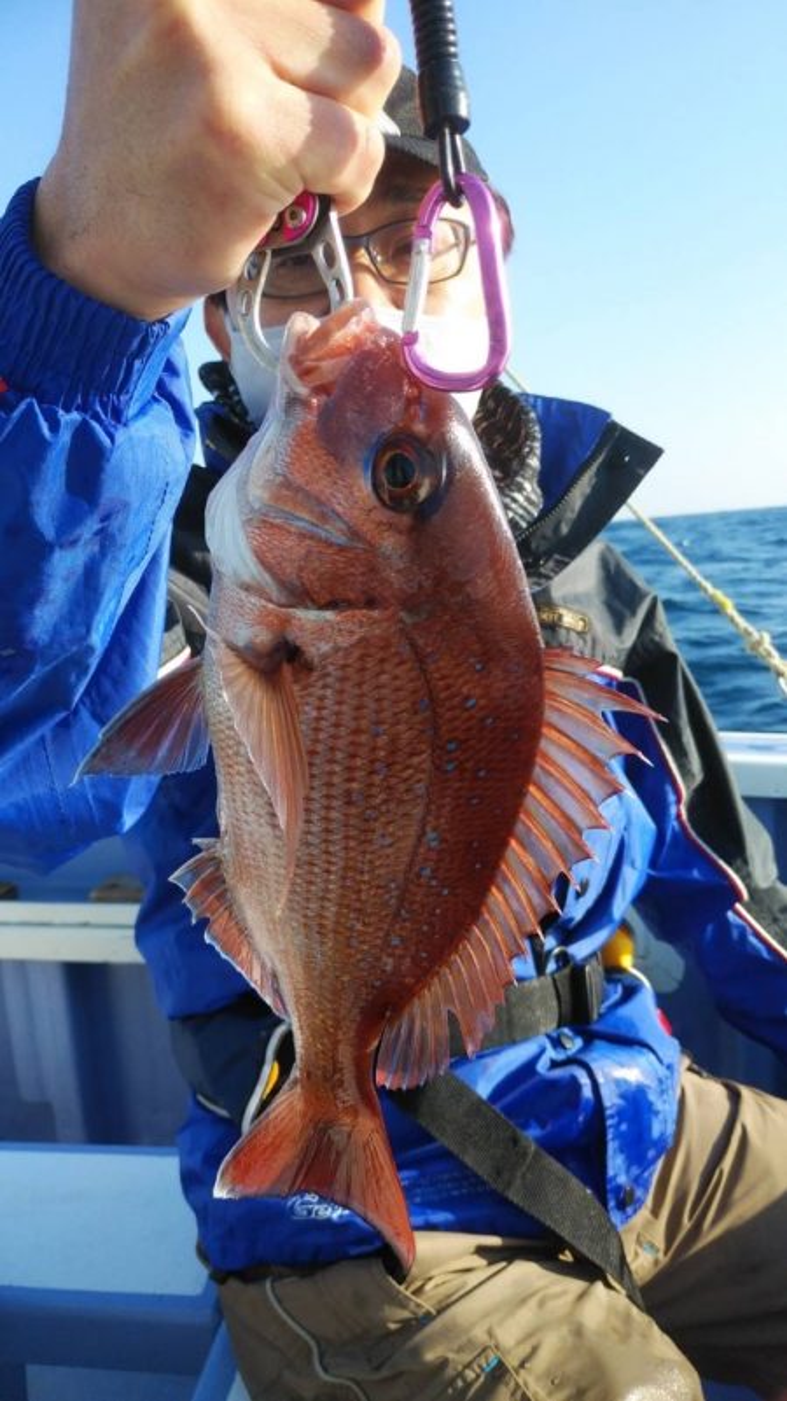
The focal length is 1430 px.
Query: What's the distance from my viewpoint to the eyeglasses at (380, 257) (millimeters)? Roughly is fine. Number only.
Result: 767
Query: Of the two, the purple carabiner at (487, 282) and the white face mask at (432, 345), which one is farther back?
Result: white face mask
Query: Please tell me the depth of the fish at (368, 751) as seen from the camera. I need it in millimeters. Roughly is fine. Number only.
Result: 488
Query: Calculate the distance from the fish at (368, 751) to the eyeglasses at (380, 257). I need it in millimeters. Roughly is fine. Number only.
Result: 378
Query: depth of pixel (557, 814)
I need it in millimeters. Roughly is fine. Number only.
Result: 505
Query: What's the distance to pixel (0, 296) from the camera position (millimeters)? Roughly is fine. Number only.
Result: 493
Query: Calculate the distance from the purple carabiner at (487, 282) to the white face mask at (432, 345). I need it in millimeters. Roughly is fine. Number only.
Result: 275
